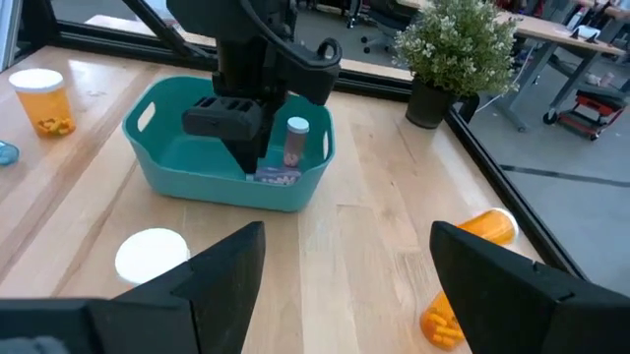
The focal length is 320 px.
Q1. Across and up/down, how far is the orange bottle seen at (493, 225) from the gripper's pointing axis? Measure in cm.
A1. Right: 18.7 centimetres / down: 11.8 centimetres

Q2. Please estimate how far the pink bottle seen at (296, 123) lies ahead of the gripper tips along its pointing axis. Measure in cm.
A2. 28.5 centimetres

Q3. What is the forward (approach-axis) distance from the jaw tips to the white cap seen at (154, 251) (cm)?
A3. 8.9 centimetres

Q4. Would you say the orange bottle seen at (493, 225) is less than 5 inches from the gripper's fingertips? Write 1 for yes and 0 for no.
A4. 0

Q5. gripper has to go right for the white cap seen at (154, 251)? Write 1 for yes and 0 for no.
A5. 0

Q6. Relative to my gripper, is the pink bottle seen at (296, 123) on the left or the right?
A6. Left

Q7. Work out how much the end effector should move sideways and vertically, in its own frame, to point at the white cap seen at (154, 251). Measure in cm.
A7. Left: 12.2 centimetres / down: 6.7 centimetres

